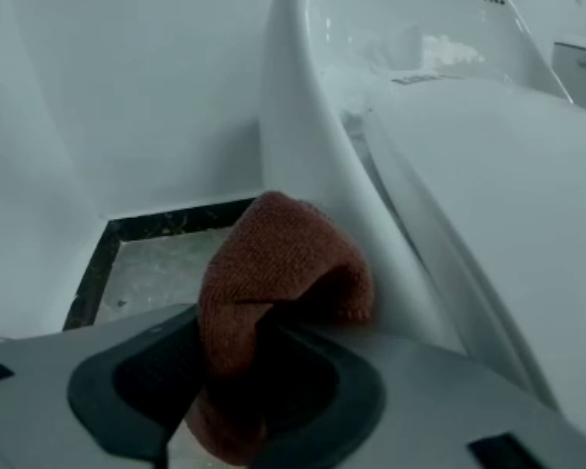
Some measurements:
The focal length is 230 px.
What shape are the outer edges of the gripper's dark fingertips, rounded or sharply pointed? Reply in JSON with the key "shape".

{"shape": "rounded"}

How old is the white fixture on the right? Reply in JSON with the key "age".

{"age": "can't tell from the photo"}

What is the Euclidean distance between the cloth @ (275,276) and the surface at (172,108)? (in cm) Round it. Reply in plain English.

The cloth @ (275,276) and the surface at (172,108) are 51cm apart.

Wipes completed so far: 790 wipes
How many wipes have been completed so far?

790 wipes

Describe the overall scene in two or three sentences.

A gripper with dark fingertips holds a folded reddish-brown cloth beside a smooth white fixture that looks like a toilet with its lid down. Behind it are pale walls and a patch of grey floor edged with a dark border. The whole picture has a cool, bluish-grey tint.

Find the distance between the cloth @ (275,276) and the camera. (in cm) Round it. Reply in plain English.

As far as I can tell, the cloth @ (275,276) is 8cm from the camera.

